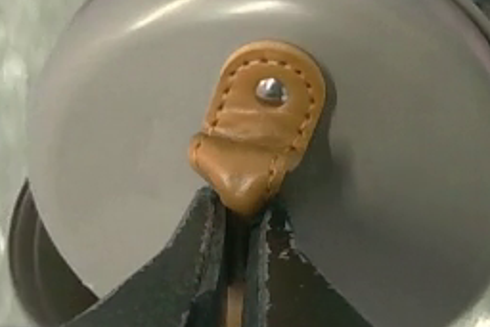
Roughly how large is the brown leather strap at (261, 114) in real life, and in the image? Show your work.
Physical size ≈ 3.0 cm
Endpoints: (223, 203), (291, 46)
Size in pixels = √((291 - 223)² + (203 - 46)²) = 171 px
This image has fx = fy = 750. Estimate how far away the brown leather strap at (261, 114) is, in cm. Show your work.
Depth = focal length × physical size / size in pixels = 750 × 3.0 / 171 = 13.2 cm
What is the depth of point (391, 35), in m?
0.135
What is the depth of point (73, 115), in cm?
14.7
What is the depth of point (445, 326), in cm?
16.1
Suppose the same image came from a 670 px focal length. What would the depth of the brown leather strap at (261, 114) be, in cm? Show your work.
Depth = focal length × physical size / size in pixels = 670 × 3.0 / 171 = 11.8 cm
